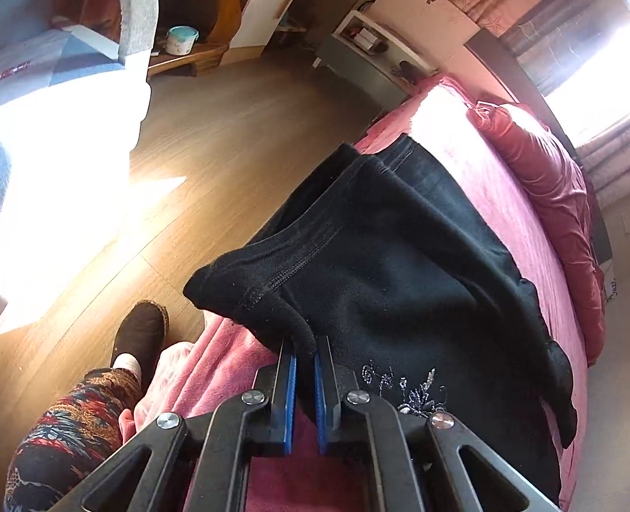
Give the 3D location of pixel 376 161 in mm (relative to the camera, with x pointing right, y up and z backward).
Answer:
(57, 88, -240)

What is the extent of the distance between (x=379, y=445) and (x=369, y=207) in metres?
0.20

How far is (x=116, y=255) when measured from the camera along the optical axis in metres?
0.49

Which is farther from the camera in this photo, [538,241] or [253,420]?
[538,241]

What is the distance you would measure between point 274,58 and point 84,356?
4.905ft

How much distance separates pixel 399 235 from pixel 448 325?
8.5 cm

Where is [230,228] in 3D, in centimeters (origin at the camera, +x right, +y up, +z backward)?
(-21.2, 7.2, -67.0)

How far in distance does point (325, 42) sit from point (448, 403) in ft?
5.07

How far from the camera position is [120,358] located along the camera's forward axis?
0.37 m

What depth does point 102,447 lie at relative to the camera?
14.0 centimetres

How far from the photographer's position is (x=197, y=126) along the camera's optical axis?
29.23 inches

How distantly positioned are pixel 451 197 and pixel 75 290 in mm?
699

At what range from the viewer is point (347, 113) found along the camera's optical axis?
4.060 ft

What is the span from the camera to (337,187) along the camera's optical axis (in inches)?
8.73

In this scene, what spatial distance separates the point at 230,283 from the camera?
0.424 ft

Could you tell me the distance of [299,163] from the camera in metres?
0.90

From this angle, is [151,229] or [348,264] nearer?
[348,264]

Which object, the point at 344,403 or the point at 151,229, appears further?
the point at 151,229

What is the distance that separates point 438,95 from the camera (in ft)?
2.26

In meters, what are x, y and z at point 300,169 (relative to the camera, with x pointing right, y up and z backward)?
(-0.046, 0.289, -0.888)

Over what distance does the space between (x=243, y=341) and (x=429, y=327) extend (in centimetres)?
13.7

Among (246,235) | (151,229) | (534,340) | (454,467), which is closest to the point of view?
(454,467)

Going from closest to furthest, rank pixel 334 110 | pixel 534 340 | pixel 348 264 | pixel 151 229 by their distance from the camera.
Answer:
pixel 348 264, pixel 534 340, pixel 151 229, pixel 334 110
